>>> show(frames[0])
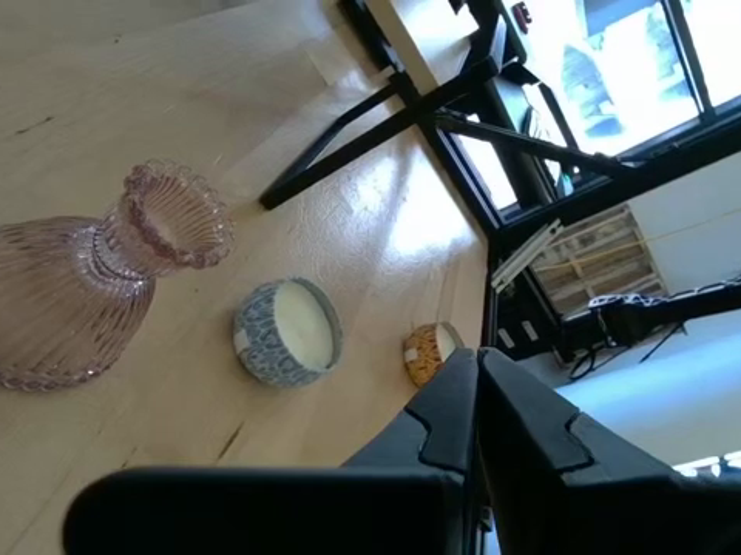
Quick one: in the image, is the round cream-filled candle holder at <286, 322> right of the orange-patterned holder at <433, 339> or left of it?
Left

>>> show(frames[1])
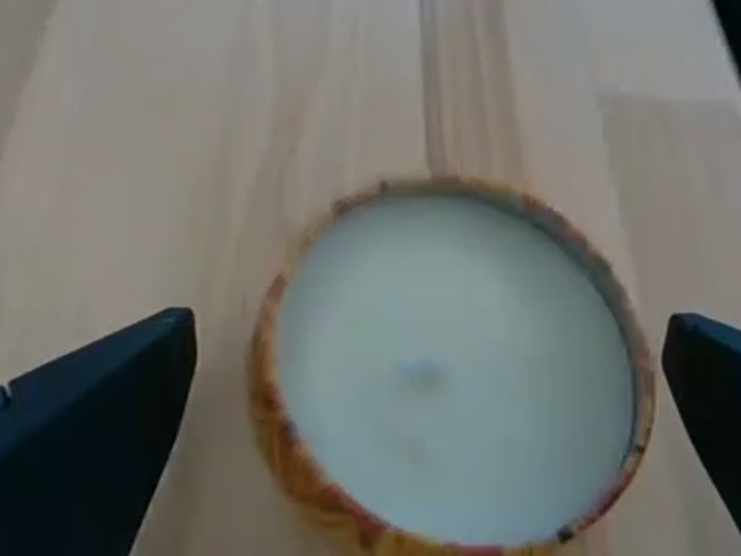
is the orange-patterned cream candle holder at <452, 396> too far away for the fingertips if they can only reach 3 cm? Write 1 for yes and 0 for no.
0

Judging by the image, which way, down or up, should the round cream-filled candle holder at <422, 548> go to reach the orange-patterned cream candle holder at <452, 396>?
Up

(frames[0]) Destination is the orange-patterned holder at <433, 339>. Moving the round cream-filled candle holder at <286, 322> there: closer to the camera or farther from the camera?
Farther

